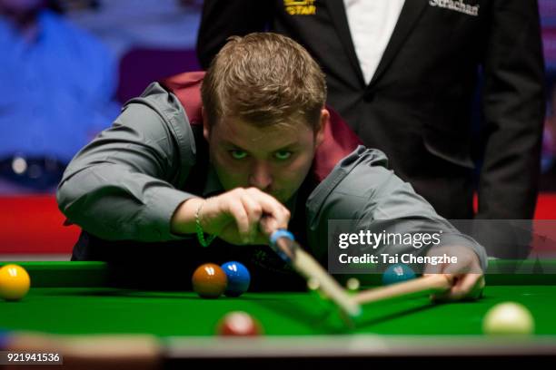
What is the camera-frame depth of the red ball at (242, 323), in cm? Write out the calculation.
Edges: (217, 329), (261, 330)
Physical size parallel to the image plane ≈ 7.1 cm
Size in the image = √((261 - 217)² + (330 - 329)²) = 44 px
Focal length ≈ 1840 px
Depth = focal length × physical size / size in the image = 1840 × 7.1 / 44 = 296.9 cm
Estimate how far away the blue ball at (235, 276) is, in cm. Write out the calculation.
Edges: (235, 261), (235, 297)
Physical size parallel to the image plane ≈ 9.0 cm
Size in the image = 297 - 261 = 36 px
Depth = focal length × physical size / size in the image = 1840 × 9.0 / 36 = 460.0 cm
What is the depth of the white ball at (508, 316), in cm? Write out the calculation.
Edges: (482, 321), (534, 321)
Physical size parallel to the image plane ≈ 9.0 cm
Size in the image = 534 - 482 = 52 px
Depth = focal length × physical size / size in the image = 1840 × 9.0 / 52 = 318.5 cm
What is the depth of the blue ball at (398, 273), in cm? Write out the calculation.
Edges: (381, 279), (415, 272)
Physical size parallel to the image plane ≈ 8.7 cm
Size in the image = √((415 - 381)² + (279 - 272)²) = 35 px
Depth = focal length × physical size / size in the image = 1840 × 8.7 / 35 = 457.4 cm
